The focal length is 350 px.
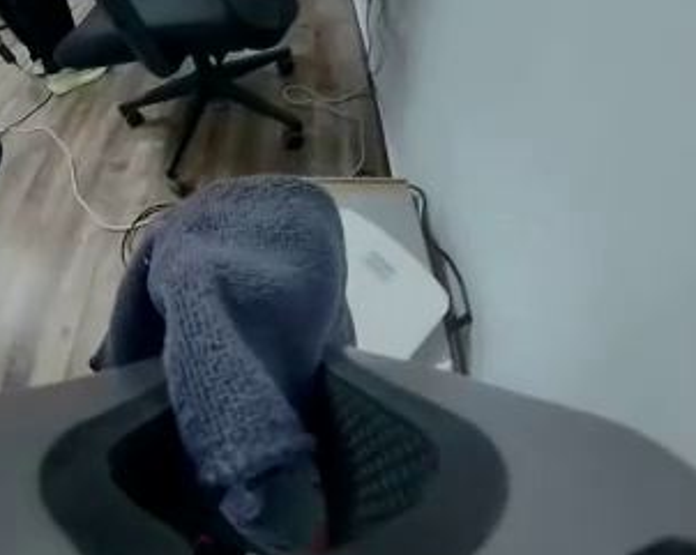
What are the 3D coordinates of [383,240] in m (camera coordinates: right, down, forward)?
(0.043, -0.042, 0.417)

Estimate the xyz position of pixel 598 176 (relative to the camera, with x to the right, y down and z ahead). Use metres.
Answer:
(0.183, -0.061, 0.225)

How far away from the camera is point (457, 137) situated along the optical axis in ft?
1.49

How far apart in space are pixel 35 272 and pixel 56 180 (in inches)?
13.62

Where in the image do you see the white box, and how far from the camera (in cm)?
(395, 272), 40.4 cm

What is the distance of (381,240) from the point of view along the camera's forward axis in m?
0.42

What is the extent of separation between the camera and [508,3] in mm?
264

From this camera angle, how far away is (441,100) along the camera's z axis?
0.49m

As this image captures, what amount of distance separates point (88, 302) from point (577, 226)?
0.98 metres

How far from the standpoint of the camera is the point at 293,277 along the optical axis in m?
0.09

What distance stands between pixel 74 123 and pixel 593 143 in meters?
1.50

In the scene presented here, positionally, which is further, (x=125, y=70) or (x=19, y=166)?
(x=125, y=70)

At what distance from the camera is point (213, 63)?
2.728ft

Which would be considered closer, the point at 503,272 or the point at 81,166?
the point at 503,272

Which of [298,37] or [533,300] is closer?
[533,300]

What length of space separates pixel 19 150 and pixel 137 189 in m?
0.65

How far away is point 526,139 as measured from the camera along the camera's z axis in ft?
0.99

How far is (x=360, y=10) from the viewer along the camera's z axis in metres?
1.08

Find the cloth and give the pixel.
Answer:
[240, 323]
